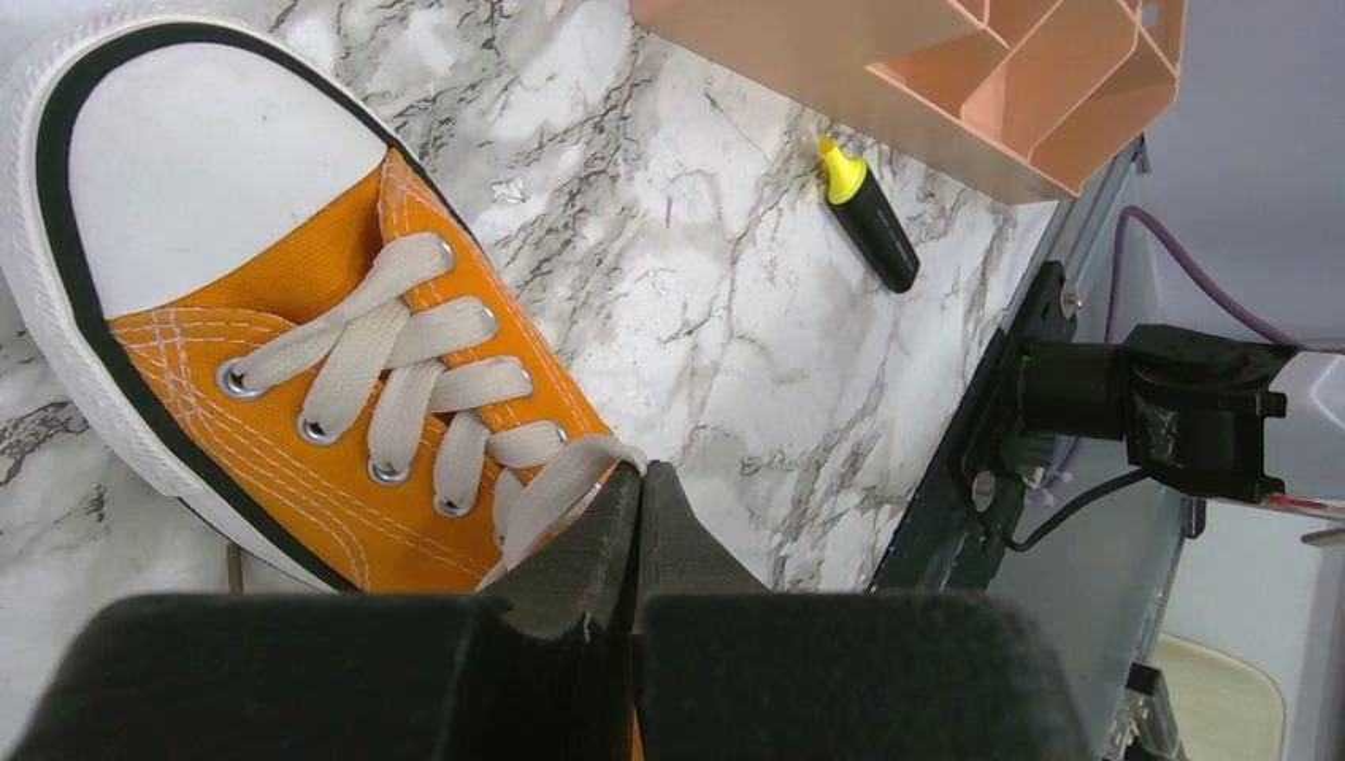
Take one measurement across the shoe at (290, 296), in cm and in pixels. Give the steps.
Actual span ≈ 8.4 cm
Endpoints: (104, 438), (435, 186)
Span in pixels = √((435 - 104)² + (438 - 186)²) = 416 px
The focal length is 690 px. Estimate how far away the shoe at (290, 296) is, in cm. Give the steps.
Depth = focal length × actual span / span in pixels = 690 × 8.4 / 416 = 13.9 cm
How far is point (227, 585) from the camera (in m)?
0.169
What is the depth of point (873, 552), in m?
0.372
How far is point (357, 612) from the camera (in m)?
0.033
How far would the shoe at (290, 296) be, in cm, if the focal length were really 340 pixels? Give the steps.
Depth = focal length × actual span / span in pixels = 340 × 8.4 / 416 = 6.9 cm
